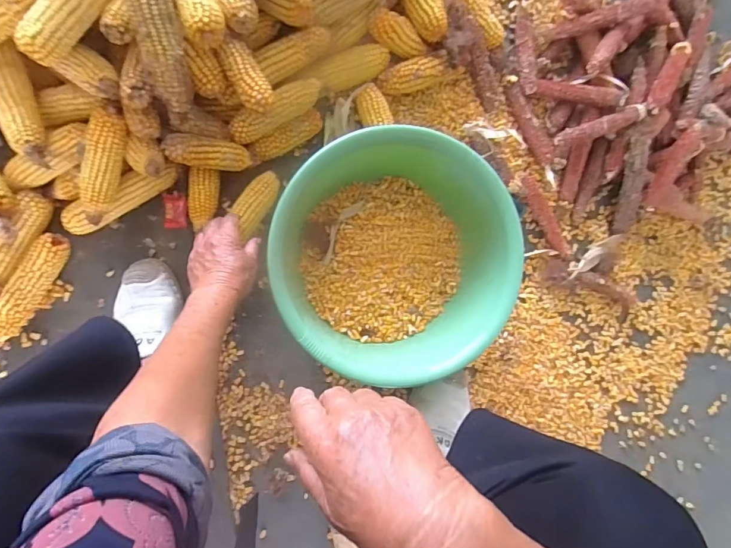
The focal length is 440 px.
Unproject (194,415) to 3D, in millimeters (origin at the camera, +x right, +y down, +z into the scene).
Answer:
(-136, 112, 338)

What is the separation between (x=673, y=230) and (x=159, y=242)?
2.889ft

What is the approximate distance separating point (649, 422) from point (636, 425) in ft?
0.084

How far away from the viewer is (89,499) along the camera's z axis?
0.747 ft

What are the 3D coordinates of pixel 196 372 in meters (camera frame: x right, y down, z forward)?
(-0.146, 0.085, 0.367)

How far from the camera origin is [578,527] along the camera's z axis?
35.1 centimetres

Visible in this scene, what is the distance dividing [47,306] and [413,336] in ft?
1.821

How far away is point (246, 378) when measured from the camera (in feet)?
2.253

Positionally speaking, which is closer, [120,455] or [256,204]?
[120,455]

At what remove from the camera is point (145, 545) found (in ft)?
0.734

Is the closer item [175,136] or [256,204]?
[175,136]

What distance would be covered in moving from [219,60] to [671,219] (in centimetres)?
80.3

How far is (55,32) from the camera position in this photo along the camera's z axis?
1.530 feet

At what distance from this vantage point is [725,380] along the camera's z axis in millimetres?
852

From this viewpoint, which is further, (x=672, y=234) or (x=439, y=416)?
(x=672, y=234)

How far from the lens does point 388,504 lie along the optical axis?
26.1cm

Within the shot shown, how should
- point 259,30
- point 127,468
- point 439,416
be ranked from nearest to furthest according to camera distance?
point 127,468 < point 259,30 < point 439,416

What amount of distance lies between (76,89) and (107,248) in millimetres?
222

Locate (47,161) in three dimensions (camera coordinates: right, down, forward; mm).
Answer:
(-417, -148, 545)

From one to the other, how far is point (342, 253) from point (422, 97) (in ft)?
0.947

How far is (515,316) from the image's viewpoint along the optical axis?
0.769 metres

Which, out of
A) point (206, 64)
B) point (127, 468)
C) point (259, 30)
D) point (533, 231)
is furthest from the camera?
point (533, 231)

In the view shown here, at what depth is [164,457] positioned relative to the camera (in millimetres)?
266
